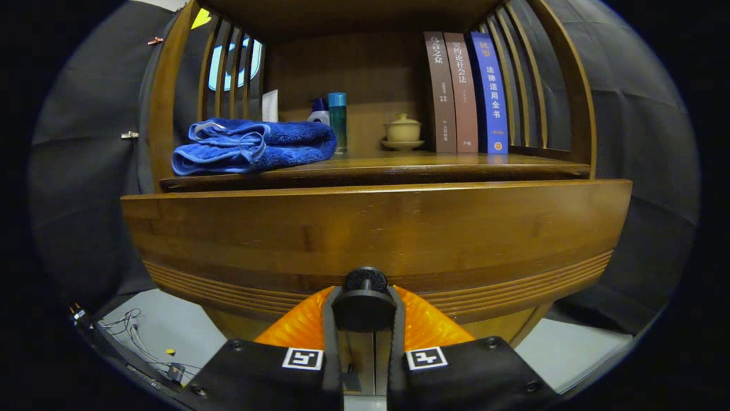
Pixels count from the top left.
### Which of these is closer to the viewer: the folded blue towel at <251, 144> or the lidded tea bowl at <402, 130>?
the folded blue towel

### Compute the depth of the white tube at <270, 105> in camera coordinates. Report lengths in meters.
approx. 0.42 meters

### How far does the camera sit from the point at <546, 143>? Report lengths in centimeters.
approx. 26 centimeters

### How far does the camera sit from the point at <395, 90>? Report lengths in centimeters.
approx. 48 centimeters

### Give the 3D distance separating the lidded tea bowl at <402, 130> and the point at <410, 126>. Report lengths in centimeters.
approx. 2 centimeters

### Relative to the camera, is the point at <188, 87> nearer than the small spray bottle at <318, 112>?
no

